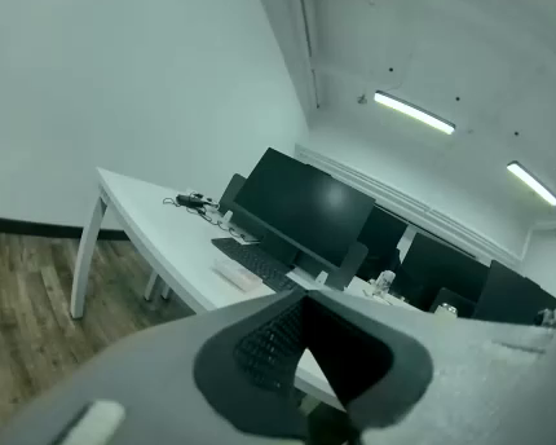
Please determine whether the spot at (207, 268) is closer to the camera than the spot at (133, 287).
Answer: yes
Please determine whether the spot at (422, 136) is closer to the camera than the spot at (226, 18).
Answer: no
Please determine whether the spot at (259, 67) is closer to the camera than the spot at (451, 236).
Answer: yes
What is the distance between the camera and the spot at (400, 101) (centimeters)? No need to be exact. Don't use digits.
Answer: one hundred seventy-nine centimetres
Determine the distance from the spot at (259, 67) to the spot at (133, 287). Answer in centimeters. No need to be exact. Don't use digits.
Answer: two hundred nineteen centimetres
